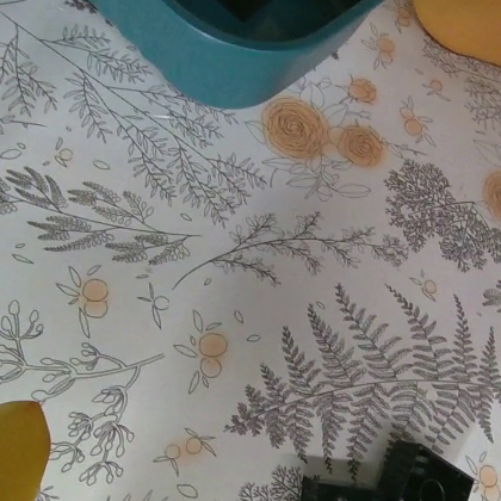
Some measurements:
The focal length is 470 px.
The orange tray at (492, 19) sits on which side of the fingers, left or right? Right
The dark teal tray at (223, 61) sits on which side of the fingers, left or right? Left
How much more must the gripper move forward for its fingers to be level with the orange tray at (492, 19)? 24.6 cm
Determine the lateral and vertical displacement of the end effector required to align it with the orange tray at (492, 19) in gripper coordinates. 13.4 cm to the right, 7.6 cm up
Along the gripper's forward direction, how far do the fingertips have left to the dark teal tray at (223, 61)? 14.5 cm
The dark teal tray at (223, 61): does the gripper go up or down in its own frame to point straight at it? Up
